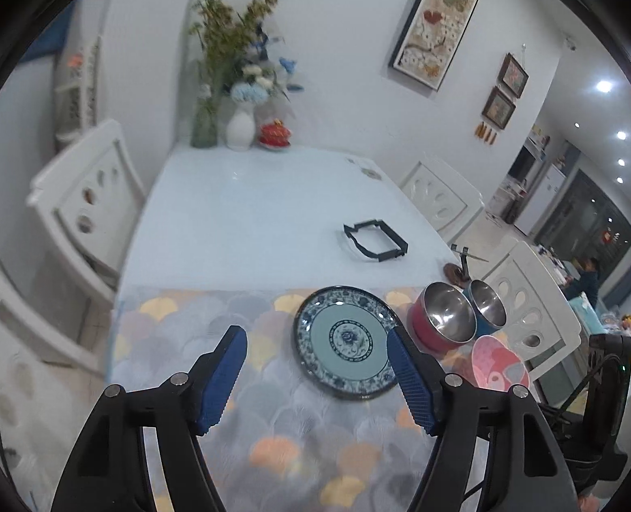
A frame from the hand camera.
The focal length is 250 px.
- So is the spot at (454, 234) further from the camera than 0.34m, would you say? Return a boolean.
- true
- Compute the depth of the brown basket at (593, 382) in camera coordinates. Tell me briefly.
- No brown basket in view, so I can't say.
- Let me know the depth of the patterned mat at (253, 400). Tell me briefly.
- 0.242m from the camera.
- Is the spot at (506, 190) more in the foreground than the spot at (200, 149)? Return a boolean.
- false
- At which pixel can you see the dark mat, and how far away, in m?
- No dark mat in view, so I can't say.
